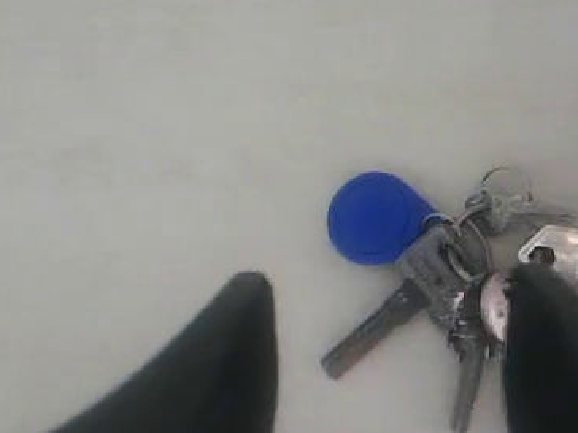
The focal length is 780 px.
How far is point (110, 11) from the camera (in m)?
0.309
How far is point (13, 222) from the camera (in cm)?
29.1
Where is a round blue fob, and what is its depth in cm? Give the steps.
Pixel: (378, 214)
Opposite edges: (340, 252), (407, 185)
Apparent span = √((407 − 340)² + (252 − 185)²) = 95 px
Real span ≈ 3.1 cm
Depth = focal length × real span / apparent span = 780 × 3.1 / 95 = 25.5 cm
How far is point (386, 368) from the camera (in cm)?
25.3
